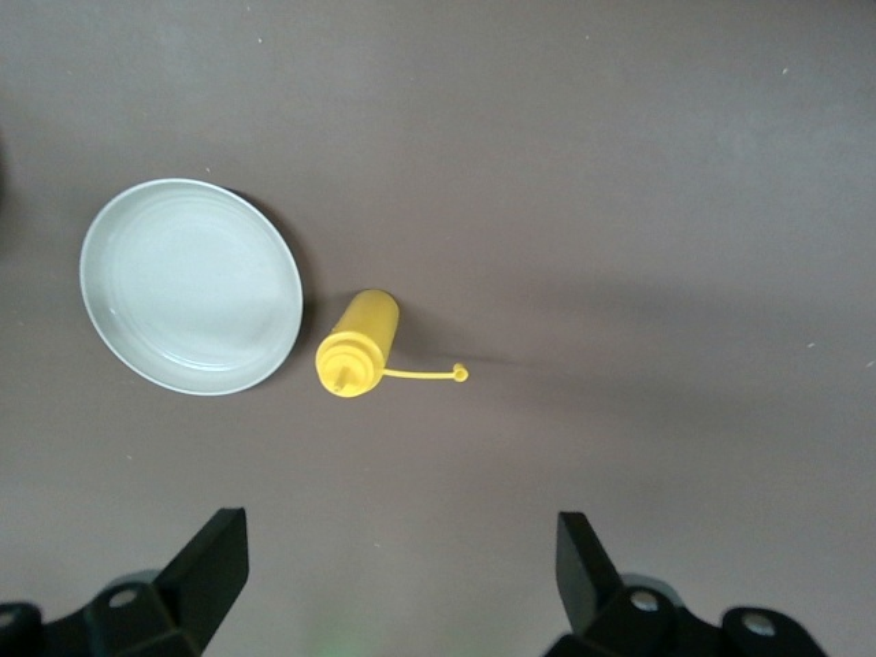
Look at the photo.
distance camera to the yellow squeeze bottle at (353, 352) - 13.9 inches
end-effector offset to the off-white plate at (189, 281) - Left 8.6 inches; up 2.7 inches; forward 13.1 inches
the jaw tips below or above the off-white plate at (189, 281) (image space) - Below
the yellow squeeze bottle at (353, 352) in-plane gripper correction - Left 1.8 inches; up 0.9 inches
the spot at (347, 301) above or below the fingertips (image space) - Above
